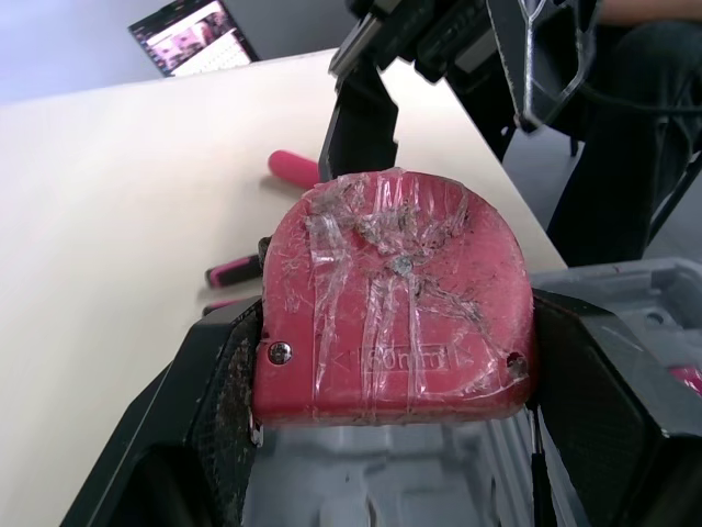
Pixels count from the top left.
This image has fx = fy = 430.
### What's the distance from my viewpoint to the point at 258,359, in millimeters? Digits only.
84

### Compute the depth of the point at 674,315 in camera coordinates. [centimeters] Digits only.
21.5

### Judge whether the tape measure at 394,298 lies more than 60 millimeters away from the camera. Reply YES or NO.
YES.

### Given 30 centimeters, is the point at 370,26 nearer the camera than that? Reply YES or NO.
YES.

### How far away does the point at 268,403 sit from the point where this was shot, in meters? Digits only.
0.080

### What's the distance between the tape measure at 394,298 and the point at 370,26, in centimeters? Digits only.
10.4

